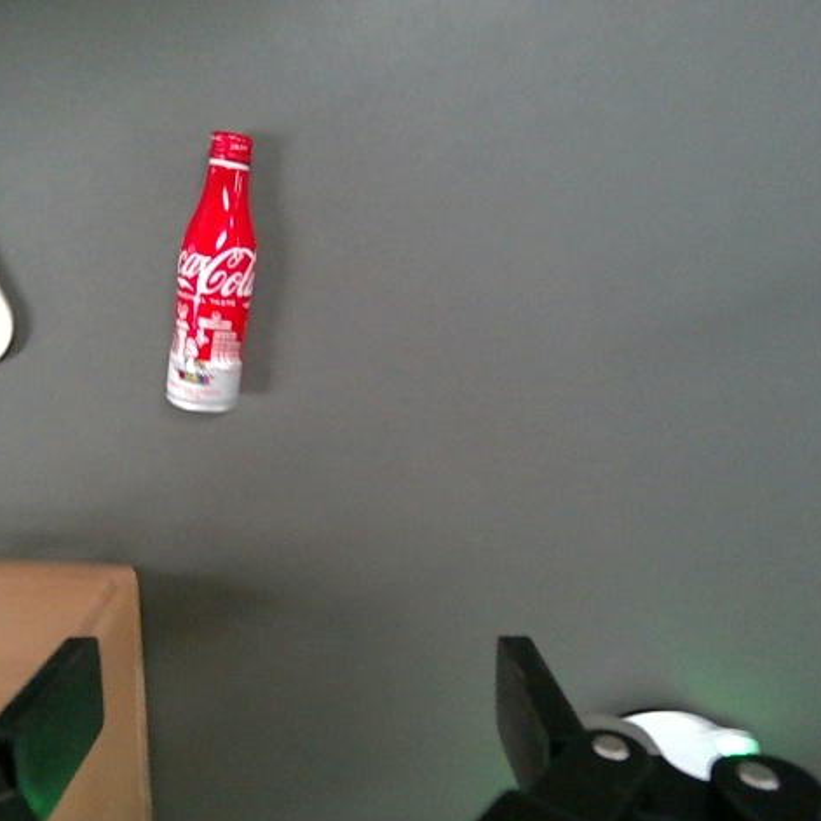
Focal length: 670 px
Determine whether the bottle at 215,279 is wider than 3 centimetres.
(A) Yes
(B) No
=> A
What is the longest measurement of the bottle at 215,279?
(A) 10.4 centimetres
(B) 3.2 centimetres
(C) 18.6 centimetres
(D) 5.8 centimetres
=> C
